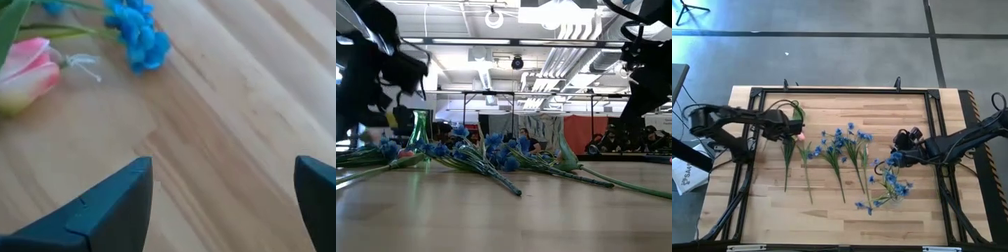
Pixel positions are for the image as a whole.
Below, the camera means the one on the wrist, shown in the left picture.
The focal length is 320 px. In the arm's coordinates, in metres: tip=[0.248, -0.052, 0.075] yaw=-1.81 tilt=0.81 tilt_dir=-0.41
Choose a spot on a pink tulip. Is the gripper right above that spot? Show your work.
Pink tulip: at (21, 77)
Going straight down, the gripper lands at: (190, 211)
Gap right in the picture ≈ -0.100 m
Gap up in the picture ≈ 0.063 m
Picture right, in the arm's axes = (cos(yaw), sin(yaw)) = (cos(-1.81), sin(-1.81)) = (-0.237, -0.972)
Picture up, in the arm's axes = (-sin(yaw), cos(yaw)) = (0.972, -0.237)
Move = gap right * picture right + gap up * picture up = -0.100 * (-0.237, -0.972) + 0.063 * (0.972, -0.237) = (0.085, 0.082) m
New position = tip + move = (0.248, -0.052) + (0.085, 0.082) = (0.333, 0.030) m
Distance to move = sqrt(0.085^2 + 0.082^2) = 0.118 m
Lined up (within 0.02 m)? 0.118 >= 0.02, so no
